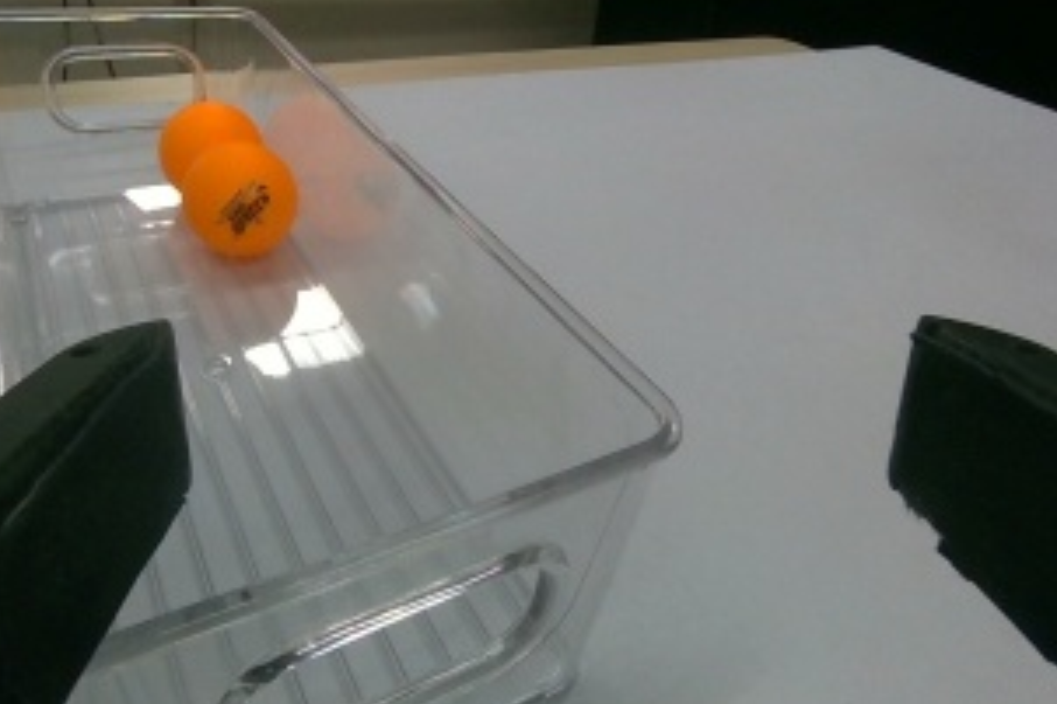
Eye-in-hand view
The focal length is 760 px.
Could you tell me the width of the orange ball at <236, 180>? around 4.0 cm
If I'm looking through this camera, how far away is the orange ball at <236, 180>? around 26.4 cm
